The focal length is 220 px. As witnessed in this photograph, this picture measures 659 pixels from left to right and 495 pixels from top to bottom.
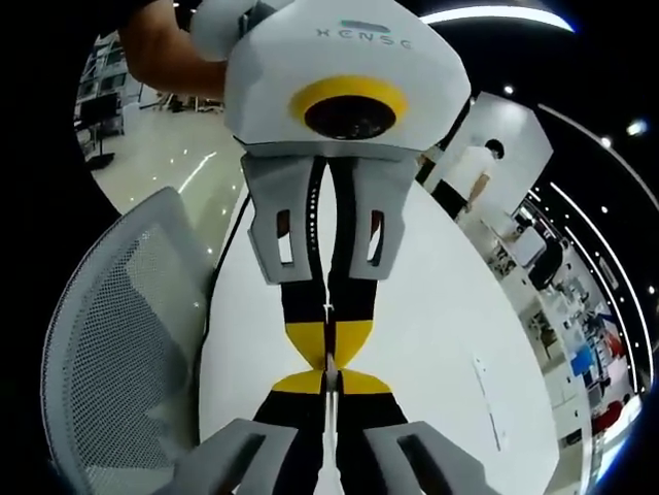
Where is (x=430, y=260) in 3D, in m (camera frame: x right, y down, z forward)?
(0.313, -0.001, 0.630)

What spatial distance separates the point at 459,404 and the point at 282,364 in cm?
36.0

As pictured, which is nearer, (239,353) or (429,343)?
(239,353)

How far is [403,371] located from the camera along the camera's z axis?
0.33 meters

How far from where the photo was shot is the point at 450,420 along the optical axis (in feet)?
0.93

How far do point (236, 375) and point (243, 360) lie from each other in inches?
0.98

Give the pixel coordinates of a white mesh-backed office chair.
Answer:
(113,340)

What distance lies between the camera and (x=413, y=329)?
16.04 inches

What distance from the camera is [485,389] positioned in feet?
1.17

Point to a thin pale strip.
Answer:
[330, 438]

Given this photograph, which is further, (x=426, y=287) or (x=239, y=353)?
(x=426, y=287)

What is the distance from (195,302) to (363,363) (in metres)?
0.28

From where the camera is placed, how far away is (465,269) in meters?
0.70

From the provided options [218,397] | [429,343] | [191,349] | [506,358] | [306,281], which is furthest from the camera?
[506,358]

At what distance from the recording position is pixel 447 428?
269 millimetres

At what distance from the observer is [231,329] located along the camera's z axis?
27.6cm

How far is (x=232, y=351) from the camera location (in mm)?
256

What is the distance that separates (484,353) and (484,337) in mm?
60

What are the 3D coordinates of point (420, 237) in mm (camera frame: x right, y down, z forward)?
(315, -80, 713)

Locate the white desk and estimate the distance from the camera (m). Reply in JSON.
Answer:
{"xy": [443, 340], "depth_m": 0.416}
